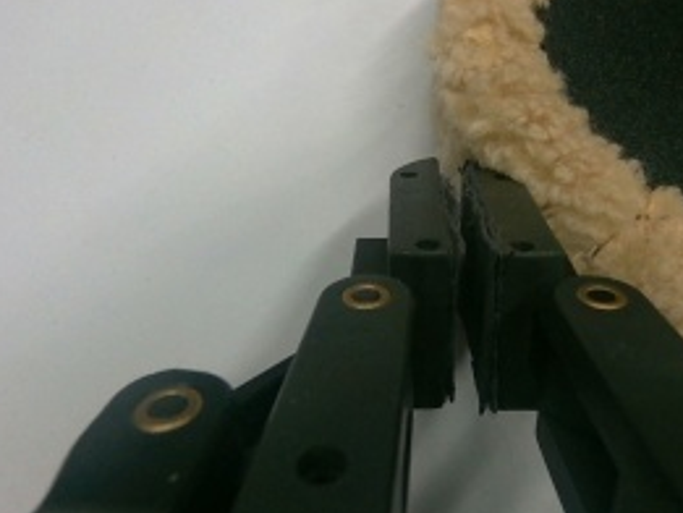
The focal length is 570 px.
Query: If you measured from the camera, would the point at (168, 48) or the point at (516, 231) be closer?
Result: point at (516, 231)
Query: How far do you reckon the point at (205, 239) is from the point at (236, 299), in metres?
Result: 0.015
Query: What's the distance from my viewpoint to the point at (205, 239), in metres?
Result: 0.117
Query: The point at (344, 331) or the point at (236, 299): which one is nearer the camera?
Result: point at (344, 331)
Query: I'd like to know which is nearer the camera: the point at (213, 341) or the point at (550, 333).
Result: point at (550, 333)
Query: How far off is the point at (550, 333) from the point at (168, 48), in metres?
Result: 0.114
